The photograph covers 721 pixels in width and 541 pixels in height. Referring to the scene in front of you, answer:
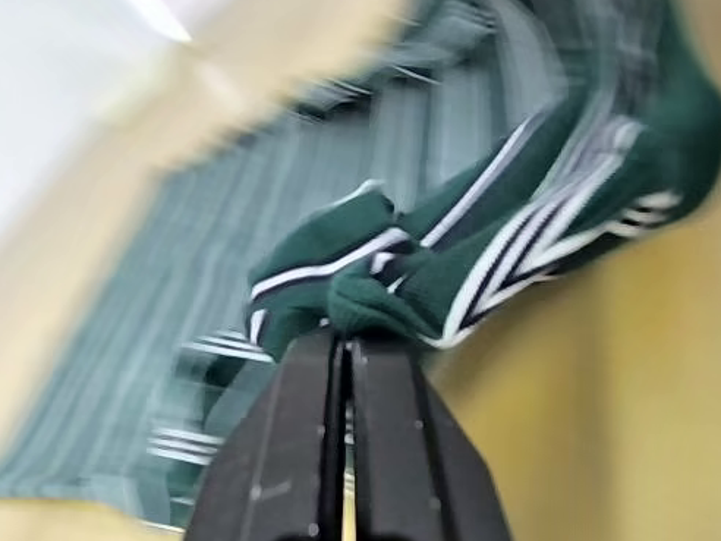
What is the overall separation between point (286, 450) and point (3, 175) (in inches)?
31.19

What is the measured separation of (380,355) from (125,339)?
0.850ft

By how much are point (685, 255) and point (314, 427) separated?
0.137 meters

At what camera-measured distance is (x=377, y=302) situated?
3.41 inches

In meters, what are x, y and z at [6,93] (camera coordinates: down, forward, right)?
(-0.270, 0.653, -0.539)

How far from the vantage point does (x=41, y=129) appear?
0.682 m

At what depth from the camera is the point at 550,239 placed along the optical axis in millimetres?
104

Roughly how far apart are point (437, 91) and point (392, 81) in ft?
0.161

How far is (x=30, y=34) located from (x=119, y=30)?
153 mm

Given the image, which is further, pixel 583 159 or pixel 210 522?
pixel 583 159

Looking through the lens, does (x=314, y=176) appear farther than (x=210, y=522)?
Yes

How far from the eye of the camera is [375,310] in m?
0.086

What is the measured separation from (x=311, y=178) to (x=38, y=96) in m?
0.668

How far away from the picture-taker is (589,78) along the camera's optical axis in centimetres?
18.4

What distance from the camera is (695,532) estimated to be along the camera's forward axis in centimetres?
10.5

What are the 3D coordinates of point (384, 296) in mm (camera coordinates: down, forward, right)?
(5, 87, 5)

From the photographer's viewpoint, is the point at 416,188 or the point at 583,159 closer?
the point at 583,159

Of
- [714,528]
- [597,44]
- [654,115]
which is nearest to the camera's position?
[714,528]

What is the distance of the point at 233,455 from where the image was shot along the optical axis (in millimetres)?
60

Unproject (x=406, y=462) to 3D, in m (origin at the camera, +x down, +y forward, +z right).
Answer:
(0.026, 0.059, 0.006)

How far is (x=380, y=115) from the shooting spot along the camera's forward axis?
0.916 ft

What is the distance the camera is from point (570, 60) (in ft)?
0.650

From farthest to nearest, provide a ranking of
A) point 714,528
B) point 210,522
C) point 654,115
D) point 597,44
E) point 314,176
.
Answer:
point 314,176, point 597,44, point 654,115, point 714,528, point 210,522
